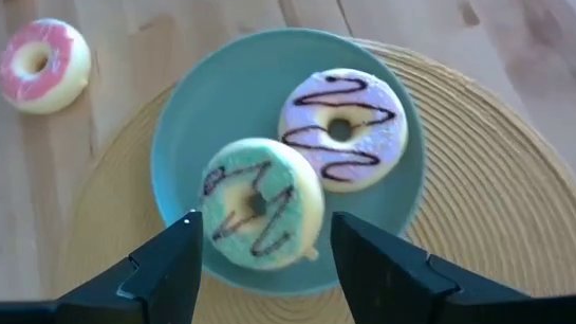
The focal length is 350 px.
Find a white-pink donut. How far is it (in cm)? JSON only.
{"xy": [342, 94], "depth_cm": 22.3}
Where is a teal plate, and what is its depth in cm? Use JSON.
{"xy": [223, 109], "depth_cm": 26.4}
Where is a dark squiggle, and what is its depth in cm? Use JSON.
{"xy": [218, 175], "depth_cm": 21.7}
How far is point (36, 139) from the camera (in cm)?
30.2
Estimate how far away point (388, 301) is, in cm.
7.7
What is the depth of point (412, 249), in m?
0.080
